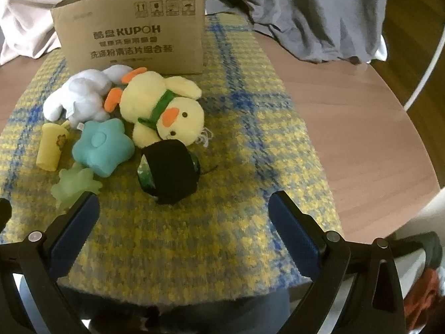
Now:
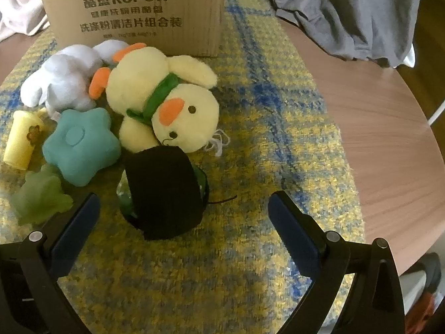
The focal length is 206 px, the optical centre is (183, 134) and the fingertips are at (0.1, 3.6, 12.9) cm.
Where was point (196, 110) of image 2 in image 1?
[188, 115]
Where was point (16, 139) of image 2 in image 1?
[47, 146]
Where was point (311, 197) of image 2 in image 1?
[280, 174]
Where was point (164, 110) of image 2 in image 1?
[165, 116]
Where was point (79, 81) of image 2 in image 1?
[97, 99]
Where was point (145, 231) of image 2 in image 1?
[159, 198]
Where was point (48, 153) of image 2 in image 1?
[77, 154]
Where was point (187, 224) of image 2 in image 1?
[187, 189]
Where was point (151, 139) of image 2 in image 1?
[156, 138]
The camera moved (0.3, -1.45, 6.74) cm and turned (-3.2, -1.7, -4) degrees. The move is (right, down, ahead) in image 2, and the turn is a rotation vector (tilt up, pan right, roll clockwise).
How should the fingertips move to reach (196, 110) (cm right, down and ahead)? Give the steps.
Match in image 1: (188, 115)
Lens distortion: small
With the camera's turn undone = (188, 115) rotated by (3.2, 1.7, 4) degrees = (196, 104)
Disparity in y = 104 - 110 = -6 px, too small to triangulate
Depth by eye ~ 15.3 cm
Right of the camera = (x - centre x) * depth / focal length = (196 - 183) * 15.3 / 206 = 1.0 cm
Down from the camera = (y - centre y) * depth / focal length = (110 - 134) * 15.3 / 206 = -1.8 cm
Offset = (right, down, depth) - fingertips = (1.0, -1.8, 15.3) - (0.1, 3.6, 12.9) = (0.9, -5.4, 2.4) cm
Between the fingers? no
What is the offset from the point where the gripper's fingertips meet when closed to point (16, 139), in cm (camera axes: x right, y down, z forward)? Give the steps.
Match in image 1: (47, 146)
Lens distortion: too large to triangulate
Depth by eye ~ 15.8 cm
Right of the camera ~ -17.1 cm
Down from the camera ~ 0.6 cm
Offset = (right, down, depth) - fingertips = (-17.1, 0.6, 15.8) - (0.1, 3.6, 12.9) = (-17.2, -3.0, 2.9) cm
Between the fingers? no
